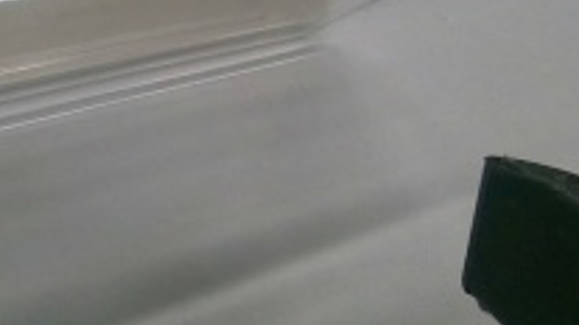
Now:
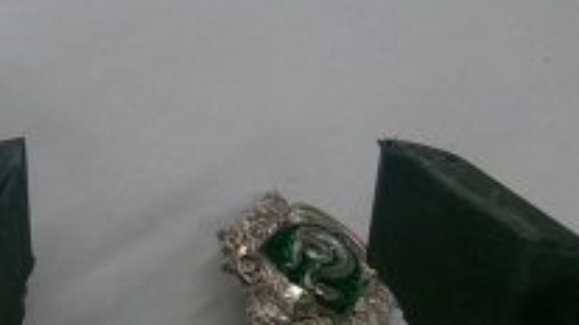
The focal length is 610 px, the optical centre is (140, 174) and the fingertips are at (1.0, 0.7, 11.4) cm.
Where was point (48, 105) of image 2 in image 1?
[400, 95]
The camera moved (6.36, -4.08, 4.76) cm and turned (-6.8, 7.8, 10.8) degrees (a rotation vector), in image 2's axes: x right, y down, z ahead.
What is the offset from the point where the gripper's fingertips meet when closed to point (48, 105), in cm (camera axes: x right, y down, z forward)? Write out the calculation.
Match in image 1: (400, 95)
Lens distortion: small
With the camera's turn undone = (400, 95) rotated by (6.8, -7.8, -10.8) degrees = (287, -14)
Parallax in x = 287 - 48 = 239 px
Pixels from centre = 287 - 140 = 147 px
Depth = (focal length * move right - pixels from centre * move ahead) / parallax = (610 * 6.36 - 147 * 4.76) / 239 = (3879.6 - 699.72) / 239 = 3179.88 / 239 = 13.3 cm
Right of the camera = (x - centre x) * depth / focal length = (48 - 140) * 13.3 / 610 = -2.0 cm
Down from the camera = (y - centre y) * depth / focal length = (105 - 174) * 13.3 / 610 = -1.5 cm
From the fingertips = (right, down, depth) - fingertips = (-2.0, -1.5, 13.3) - (1.0, 0.7, 11.4) = (-3.0, -2.2, 1.9) cm
Between the fingers? no
